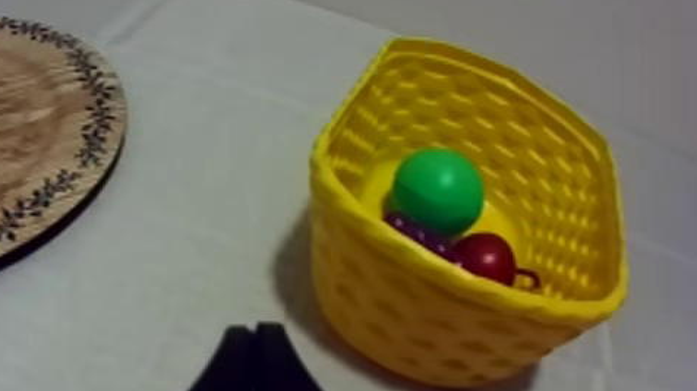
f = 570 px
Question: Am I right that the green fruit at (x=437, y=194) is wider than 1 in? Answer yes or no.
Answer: yes

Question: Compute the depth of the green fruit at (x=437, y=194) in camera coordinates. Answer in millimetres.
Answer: 350

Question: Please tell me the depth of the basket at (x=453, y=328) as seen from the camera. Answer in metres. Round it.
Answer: 0.26

